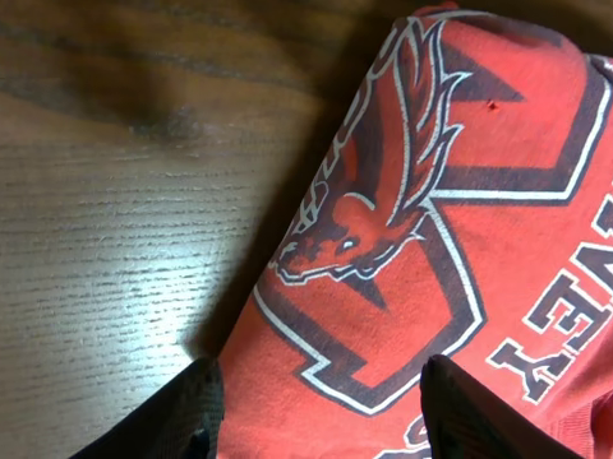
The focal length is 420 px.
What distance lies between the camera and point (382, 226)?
0.130m

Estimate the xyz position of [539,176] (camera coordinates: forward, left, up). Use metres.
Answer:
(0.131, -0.076, 0.017)

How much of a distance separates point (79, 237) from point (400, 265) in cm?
10.5

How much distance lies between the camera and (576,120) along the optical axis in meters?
0.130

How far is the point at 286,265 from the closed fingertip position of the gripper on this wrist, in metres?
0.049

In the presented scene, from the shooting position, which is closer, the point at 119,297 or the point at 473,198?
the point at 473,198

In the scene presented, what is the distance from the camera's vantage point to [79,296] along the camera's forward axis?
146 mm

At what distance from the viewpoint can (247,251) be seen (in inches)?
6.31

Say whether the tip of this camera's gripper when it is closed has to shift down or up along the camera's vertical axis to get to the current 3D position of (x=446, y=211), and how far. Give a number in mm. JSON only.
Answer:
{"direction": "up", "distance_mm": 40}

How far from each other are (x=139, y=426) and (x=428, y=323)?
0.100m

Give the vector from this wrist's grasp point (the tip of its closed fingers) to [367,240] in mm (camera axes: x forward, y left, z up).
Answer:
(36, -16, 31)

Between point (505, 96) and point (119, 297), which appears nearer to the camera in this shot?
point (505, 96)

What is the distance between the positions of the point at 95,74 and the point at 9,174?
0.039 meters

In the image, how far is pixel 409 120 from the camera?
12.3 centimetres

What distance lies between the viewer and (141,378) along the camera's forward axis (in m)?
0.166

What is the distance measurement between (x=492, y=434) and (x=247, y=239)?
114mm

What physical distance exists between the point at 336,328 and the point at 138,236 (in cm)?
7.4

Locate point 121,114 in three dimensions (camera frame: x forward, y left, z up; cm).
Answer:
(12.9, 5.6, 3.5)

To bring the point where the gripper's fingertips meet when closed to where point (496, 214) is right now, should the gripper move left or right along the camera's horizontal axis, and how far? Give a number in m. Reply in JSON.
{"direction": "right", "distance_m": 0.059}

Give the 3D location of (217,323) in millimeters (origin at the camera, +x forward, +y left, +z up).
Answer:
(168, 35, -38)

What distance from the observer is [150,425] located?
6.3cm

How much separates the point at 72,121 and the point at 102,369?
9.2 centimetres

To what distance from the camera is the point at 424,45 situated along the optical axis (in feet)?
0.393

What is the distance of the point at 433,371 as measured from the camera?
0.087 meters
